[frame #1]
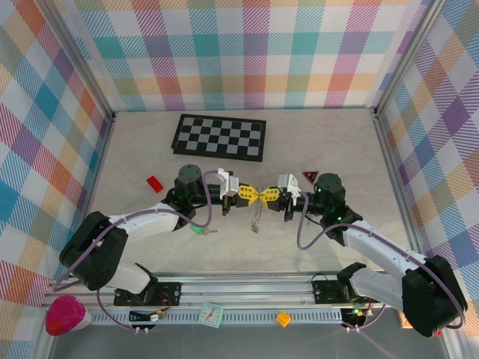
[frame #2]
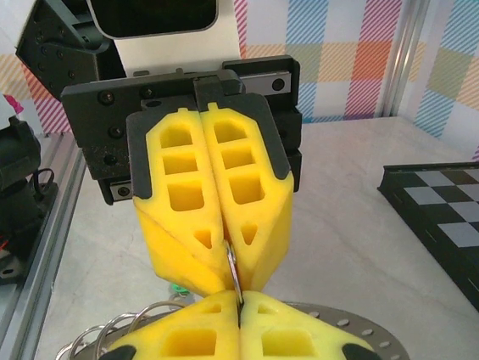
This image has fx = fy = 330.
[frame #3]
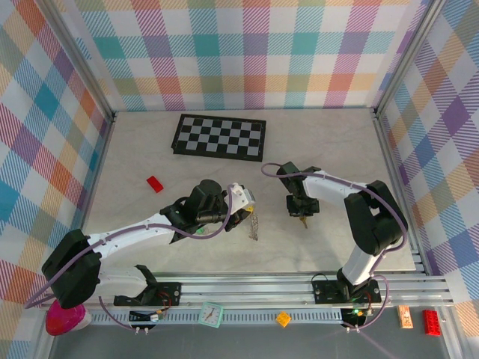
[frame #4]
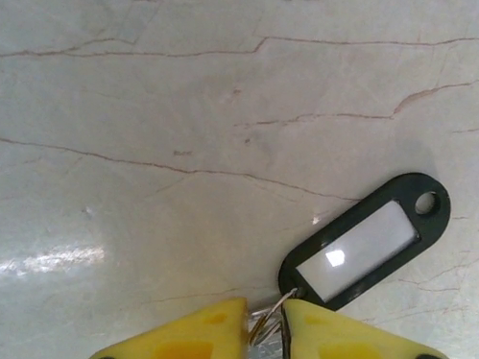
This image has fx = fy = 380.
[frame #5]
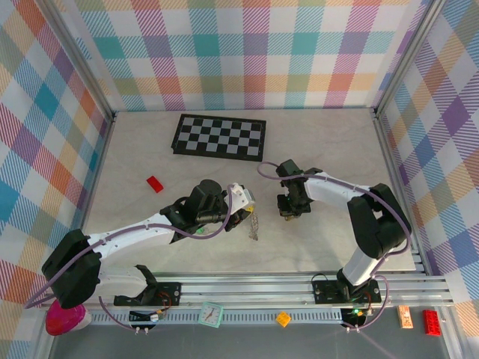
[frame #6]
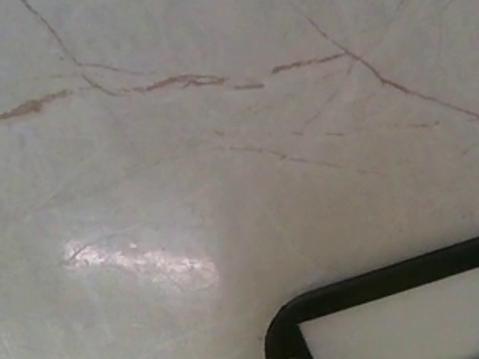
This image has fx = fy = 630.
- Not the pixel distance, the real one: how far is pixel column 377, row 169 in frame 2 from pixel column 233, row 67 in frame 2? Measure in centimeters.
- 50.8 cm
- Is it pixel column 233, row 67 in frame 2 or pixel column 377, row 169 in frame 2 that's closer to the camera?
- pixel column 233, row 67 in frame 2
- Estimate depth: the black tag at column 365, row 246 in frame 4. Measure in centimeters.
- 9.6 cm
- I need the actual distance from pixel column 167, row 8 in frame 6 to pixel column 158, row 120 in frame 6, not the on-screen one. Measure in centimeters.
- 1.5 cm
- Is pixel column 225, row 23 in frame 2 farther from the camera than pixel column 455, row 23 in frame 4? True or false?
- true
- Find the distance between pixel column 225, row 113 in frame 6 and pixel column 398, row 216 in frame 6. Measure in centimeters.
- 2.8 cm
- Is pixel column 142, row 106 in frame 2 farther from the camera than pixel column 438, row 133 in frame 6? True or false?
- true
